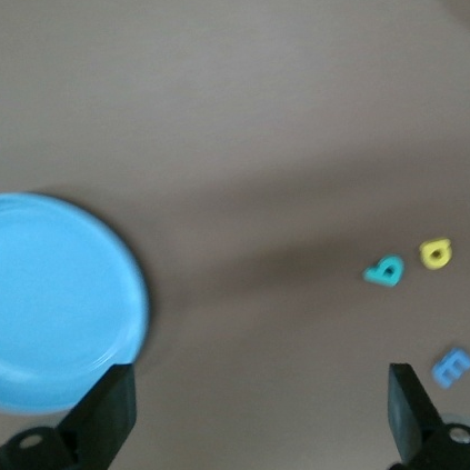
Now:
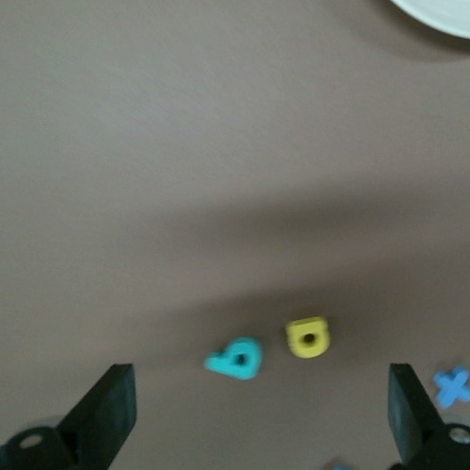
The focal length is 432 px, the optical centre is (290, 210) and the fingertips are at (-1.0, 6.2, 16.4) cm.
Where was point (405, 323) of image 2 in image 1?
out of view
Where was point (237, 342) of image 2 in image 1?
[386, 258]
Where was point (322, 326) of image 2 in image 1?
[446, 243]
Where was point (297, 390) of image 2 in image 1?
[428, 292]
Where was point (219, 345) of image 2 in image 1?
[373, 261]
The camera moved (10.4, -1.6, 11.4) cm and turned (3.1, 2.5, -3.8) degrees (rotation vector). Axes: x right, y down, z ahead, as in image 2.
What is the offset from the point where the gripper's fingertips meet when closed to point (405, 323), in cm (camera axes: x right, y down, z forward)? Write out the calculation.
In image 1: out of view, so can't triangulate
Depth ≈ 30.3 cm
Right of the camera = (x − centre x) × depth / focal length = (405 − 290) × 30.3 / 432 = 8.1 cm
Down from the camera = (y − centre y) × depth / focal length = (323 − 210) × 30.3 / 432 = 7.9 cm
From the fingertips = (right, down, depth) − fingertips = (8.1, 7.9, 30.3) − (-1.0, 6.2, 16.4) = (9.1, 1.7, 13.9) cm
Is that point where the fingertips would close? no
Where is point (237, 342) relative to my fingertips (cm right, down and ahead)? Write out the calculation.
In image 1: (386, 258)
Lens distortion: small
Without the rotation = (386, 258) rotated by (-3.1, -2.5, 3.8) degrees = (363, 287)
Disparity in x = 363 − 237 = 126 px
Pixels from centre = 363 − 290 = 73 px
Depth = (focal length × move right − pixels from centre × move ahead) / disparity = (432 × 10.4 − 73 × 11.4) / 126 = (4492.8 − 832.2) / 126 = 3660.6 / 126 = 29.1 cm
Right of the camera = (x − centre x) × depth / focal length = (237 − 290) × 29.1 / 432 = -3.6 cm
Down from the camera = (y − centre y) × depth / focal length = (342 − 210) × 29.1 / 432 = 8.9 cm
From the fingertips = (right, down, depth) − fingertips = (-3.6, 8.9, 29.1) − (-1.0, 6.2, 16.4) = (-2.6, 2.7, 12.7) cm
Is that point where the fingertips would close? no
